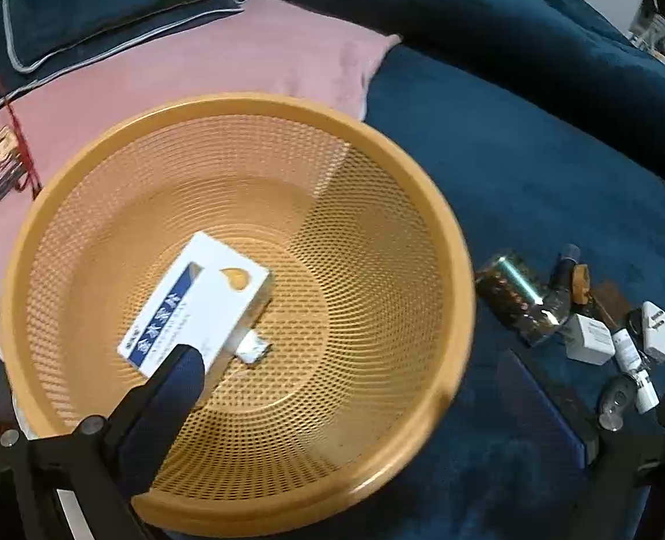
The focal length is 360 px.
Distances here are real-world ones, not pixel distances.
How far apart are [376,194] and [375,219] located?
0.059ft

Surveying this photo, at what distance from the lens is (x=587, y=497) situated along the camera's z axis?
1.76 inches

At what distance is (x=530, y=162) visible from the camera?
0.430m

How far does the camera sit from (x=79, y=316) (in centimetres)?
19.0

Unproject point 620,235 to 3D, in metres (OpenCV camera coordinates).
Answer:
(0.398, -0.043, 0.372)

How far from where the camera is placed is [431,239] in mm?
209

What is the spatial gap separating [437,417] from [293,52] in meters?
0.583

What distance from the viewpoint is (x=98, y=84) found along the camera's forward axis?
41.0 centimetres

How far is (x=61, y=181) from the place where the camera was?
0.566 feet

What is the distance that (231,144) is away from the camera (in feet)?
0.826

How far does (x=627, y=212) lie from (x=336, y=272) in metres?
0.479

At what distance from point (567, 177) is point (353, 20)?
56.1cm

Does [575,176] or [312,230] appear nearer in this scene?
[312,230]

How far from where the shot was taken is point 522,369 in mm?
89

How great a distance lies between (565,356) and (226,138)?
13.48 inches

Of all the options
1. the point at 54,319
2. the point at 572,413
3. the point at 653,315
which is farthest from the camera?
the point at 653,315

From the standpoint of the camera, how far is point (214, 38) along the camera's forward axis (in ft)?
1.751

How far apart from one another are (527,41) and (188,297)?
66.3 centimetres

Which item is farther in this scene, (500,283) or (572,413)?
(500,283)

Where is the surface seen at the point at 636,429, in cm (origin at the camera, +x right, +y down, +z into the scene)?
(28.8, 16.2, 22.2)

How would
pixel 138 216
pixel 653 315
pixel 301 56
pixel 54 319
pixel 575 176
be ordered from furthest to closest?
1. pixel 301 56
2. pixel 575 176
3. pixel 653 315
4. pixel 138 216
5. pixel 54 319

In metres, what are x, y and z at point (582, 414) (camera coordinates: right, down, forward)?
(0.060, 0.037, 0.066)

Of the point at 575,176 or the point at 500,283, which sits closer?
the point at 500,283
